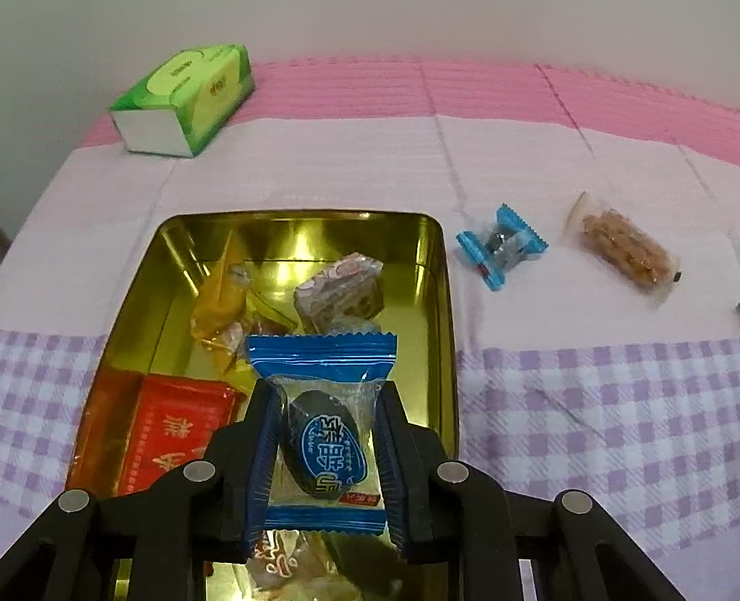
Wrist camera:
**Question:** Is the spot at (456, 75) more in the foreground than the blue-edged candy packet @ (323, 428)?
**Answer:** No

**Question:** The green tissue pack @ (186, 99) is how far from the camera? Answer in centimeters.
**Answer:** The camera is 31.5 cm from the green tissue pack @ (186, 99).

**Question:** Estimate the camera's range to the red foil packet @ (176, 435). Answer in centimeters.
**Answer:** I'd estimate 19.8 cm.

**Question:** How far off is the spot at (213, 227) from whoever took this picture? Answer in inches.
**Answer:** Depth: 9.6 in.

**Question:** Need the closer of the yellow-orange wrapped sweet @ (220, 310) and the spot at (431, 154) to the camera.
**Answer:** the yellow-orange wrapped sweet @ (220, 310)

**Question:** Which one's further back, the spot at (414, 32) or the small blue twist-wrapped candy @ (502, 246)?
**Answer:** Probably the spot at (414, 32).

